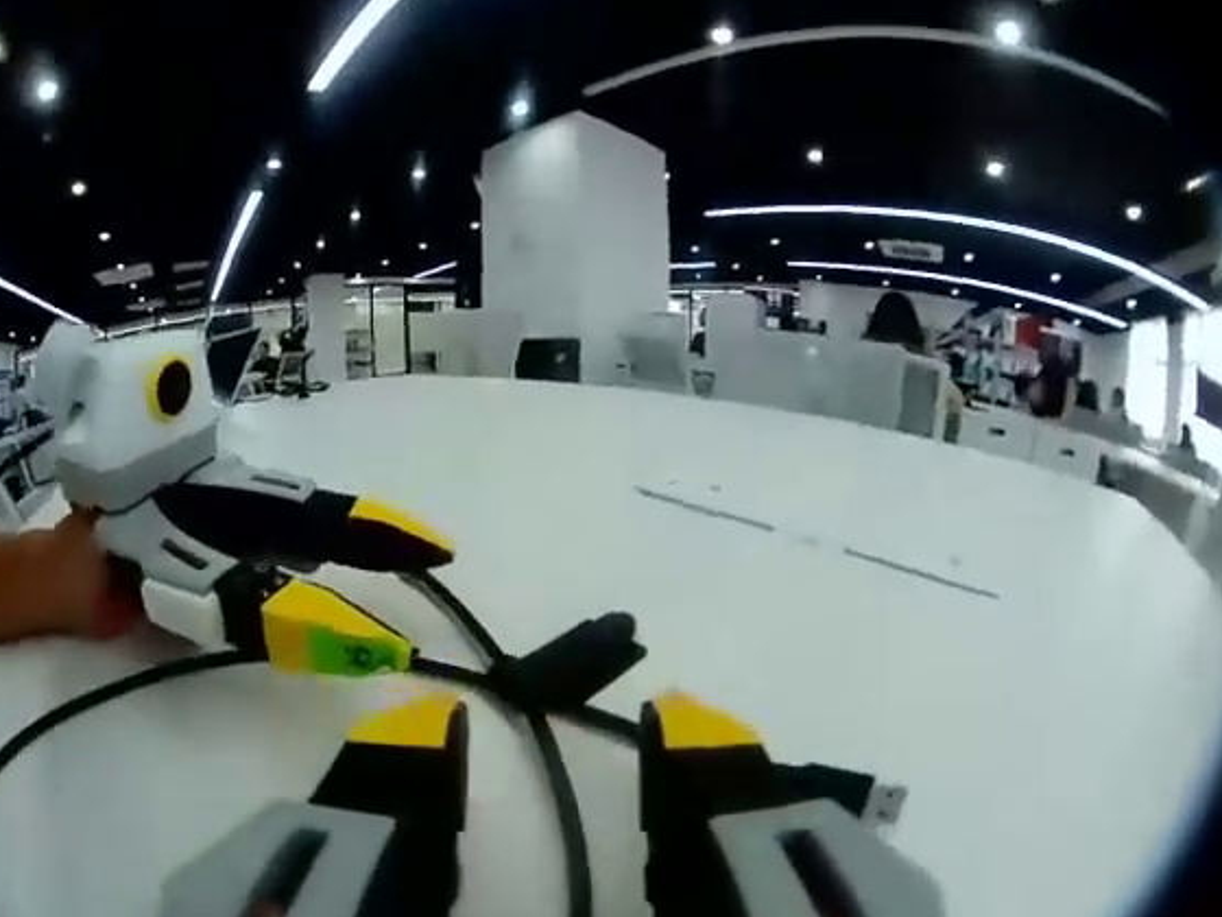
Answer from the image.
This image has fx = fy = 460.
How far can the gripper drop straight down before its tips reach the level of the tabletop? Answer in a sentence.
The tips are 0.033 meters up.
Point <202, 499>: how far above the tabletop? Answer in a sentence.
Its height is 0.070 meters.
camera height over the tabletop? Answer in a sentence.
It's 0.125 meters up.
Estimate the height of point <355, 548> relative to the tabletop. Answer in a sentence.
It's 0.045 meters up.
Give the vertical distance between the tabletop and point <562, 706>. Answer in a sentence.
Its height is 0.000 meters.
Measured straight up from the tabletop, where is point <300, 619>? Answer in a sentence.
It's 0.049 meters up.
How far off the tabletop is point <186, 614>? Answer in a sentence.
It's 0.051 meters up.
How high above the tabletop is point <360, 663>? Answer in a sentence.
It's 0.031 meters up.
